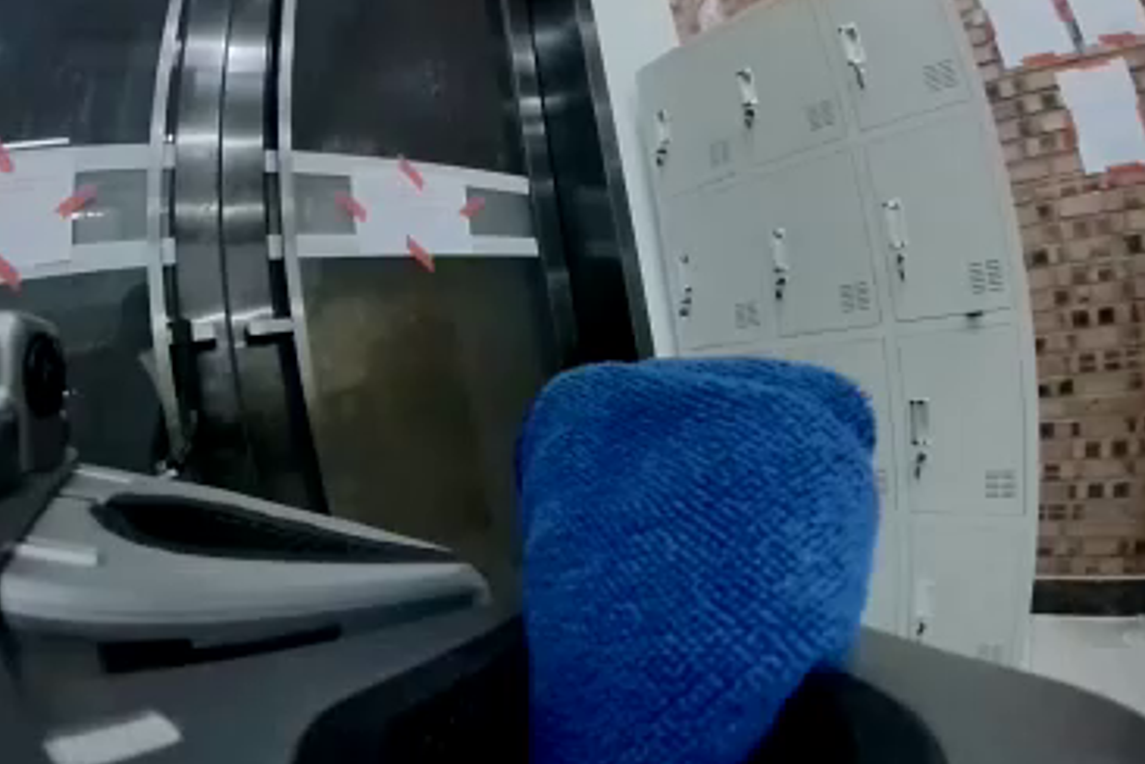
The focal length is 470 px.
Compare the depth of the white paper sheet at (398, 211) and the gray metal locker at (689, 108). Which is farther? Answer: the gray metal locker
